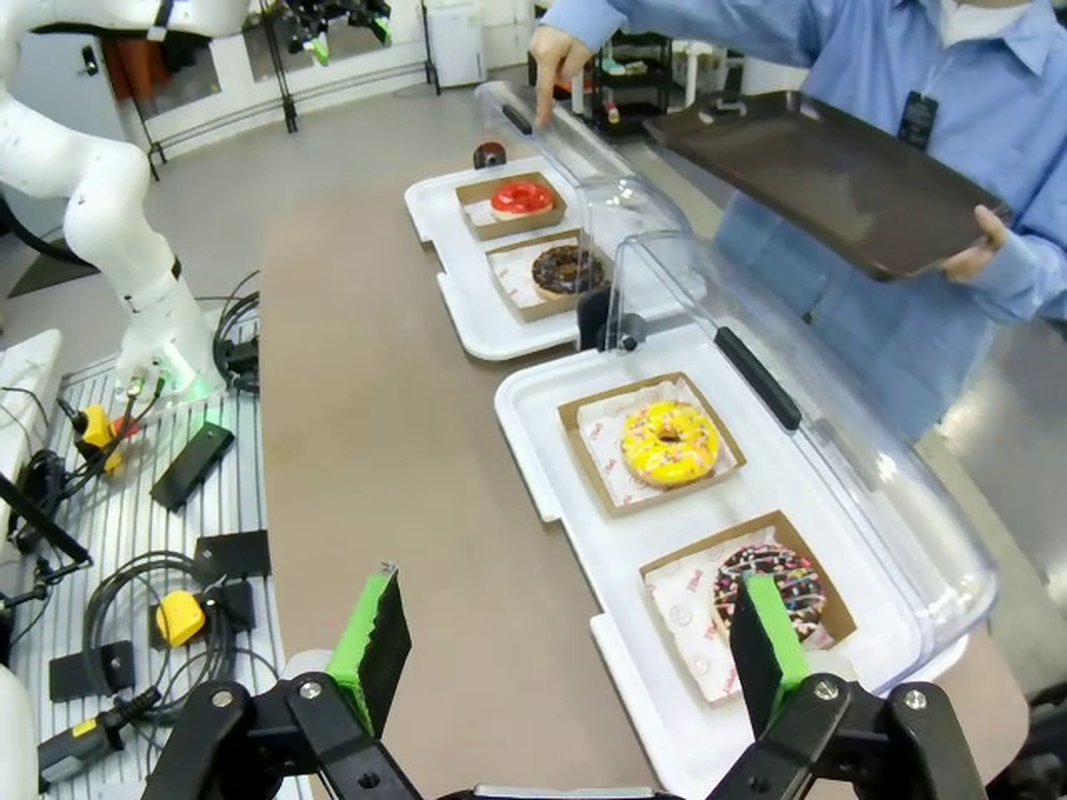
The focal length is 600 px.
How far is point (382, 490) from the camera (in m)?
0.57
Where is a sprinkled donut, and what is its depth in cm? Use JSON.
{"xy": [799, 585], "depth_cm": 43.8}
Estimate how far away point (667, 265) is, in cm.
47.4
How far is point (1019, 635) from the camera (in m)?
1.17
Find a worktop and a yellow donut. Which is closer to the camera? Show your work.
Worktop: pixel (385, 384), depth ~ 67.1 cm
Yellow donut: pixel (667, 440), depth ~ 55.5 cm
Comparison: 55.5 < 67.1
Answer: yellow donut
